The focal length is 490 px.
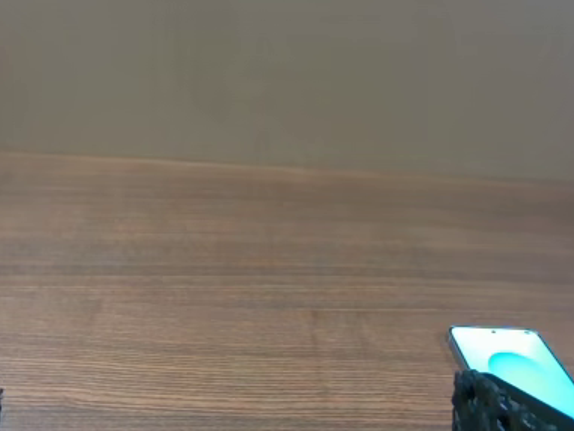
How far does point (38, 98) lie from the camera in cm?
56.5

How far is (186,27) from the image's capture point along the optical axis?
0.545 metres

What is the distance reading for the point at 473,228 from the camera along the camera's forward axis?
1.811ft

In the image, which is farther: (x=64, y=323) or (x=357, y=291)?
(x=357, y=291)

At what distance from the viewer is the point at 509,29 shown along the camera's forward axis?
1.930 ft

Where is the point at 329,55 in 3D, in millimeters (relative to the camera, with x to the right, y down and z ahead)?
(47, -187, 579)

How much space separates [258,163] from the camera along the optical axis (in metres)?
0.638

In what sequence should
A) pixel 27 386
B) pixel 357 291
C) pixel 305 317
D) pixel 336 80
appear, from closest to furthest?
pixel 27 386
pixel 305 317
pixel 357 291
pixel 336 80

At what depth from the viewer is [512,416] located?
0.084m

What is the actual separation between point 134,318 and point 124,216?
0.514ft

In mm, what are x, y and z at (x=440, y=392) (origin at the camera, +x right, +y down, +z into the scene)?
(102, 119, 337)

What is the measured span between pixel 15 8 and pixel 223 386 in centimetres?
47.3

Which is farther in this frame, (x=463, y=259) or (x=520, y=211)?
(x=520, y=211)

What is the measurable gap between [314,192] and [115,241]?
9.54 inches

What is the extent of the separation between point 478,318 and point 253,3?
1.290ft

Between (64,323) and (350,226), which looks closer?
(64,323)

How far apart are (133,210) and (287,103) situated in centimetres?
23.1

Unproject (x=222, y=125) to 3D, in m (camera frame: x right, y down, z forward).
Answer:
(-0.082, -0.112, 0.608)

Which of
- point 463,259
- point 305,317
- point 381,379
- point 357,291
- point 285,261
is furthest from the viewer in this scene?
point 463,259

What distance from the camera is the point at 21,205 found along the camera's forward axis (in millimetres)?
482

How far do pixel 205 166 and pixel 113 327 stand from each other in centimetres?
30.6

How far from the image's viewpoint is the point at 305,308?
1.299 ft

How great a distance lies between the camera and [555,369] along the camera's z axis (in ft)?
1.172
